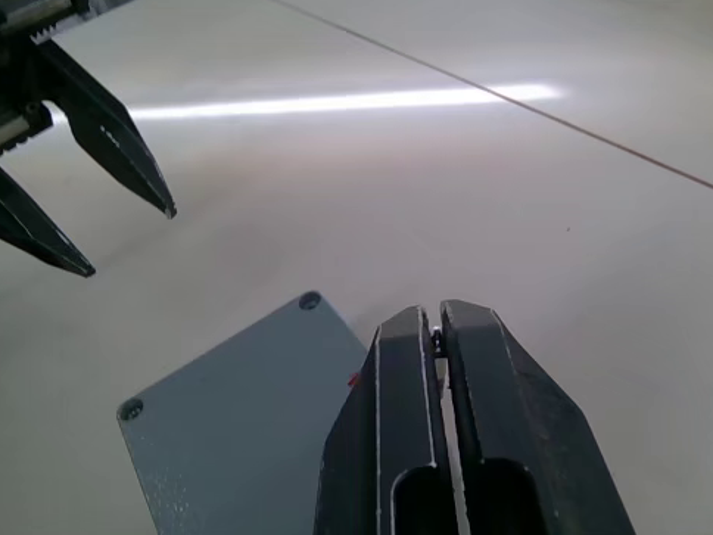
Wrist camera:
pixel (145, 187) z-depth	0.222 m
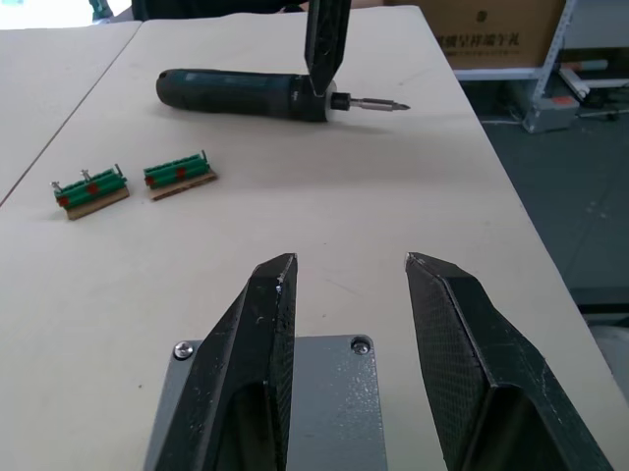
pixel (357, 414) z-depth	0.126 m
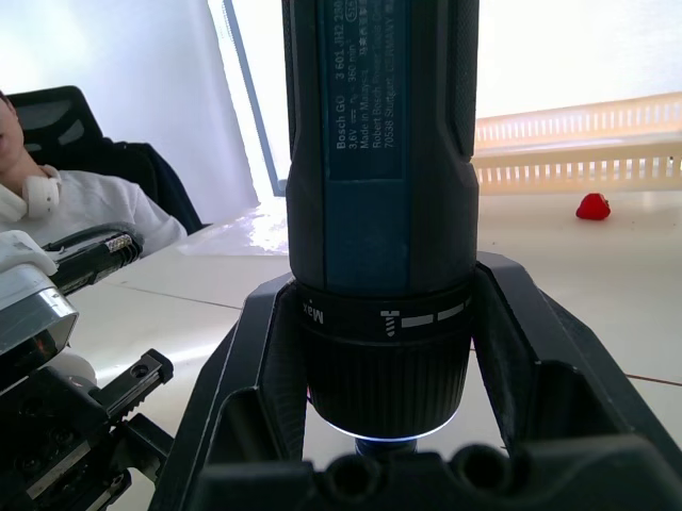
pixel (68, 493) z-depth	0.141 m
